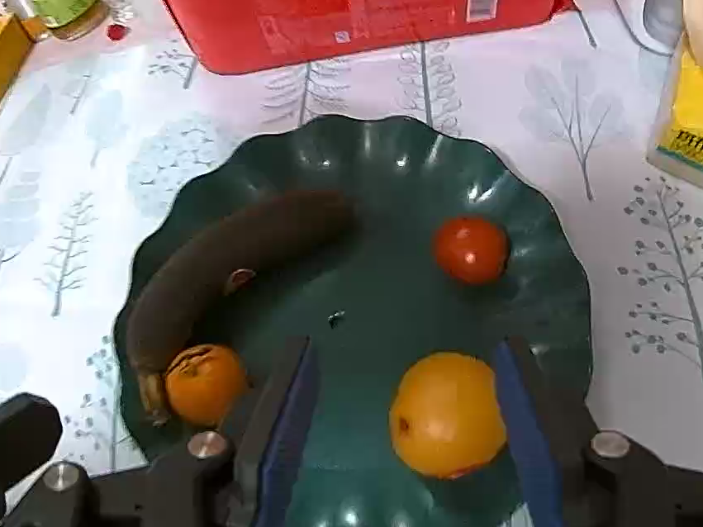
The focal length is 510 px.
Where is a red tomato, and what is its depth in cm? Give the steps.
Pixel: (470, 249)
Endpoints: (434, 237), (505, 261)
Size in the image = √((505 − 434)² + (261 − 237)²) = 75 px
True size ≈ 3.7 cm
Distance from the camera = focal length × true size ÷ size in the image = 510 × 3.7 ÷ 75 = 25.2 cm
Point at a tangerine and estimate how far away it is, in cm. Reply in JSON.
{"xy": [204, 380], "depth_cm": 20.7}
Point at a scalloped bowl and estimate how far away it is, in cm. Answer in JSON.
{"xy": [373, 302], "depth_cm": 25.2}
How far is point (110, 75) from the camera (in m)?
0.37
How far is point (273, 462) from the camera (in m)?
0.08
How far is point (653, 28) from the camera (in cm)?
31.6
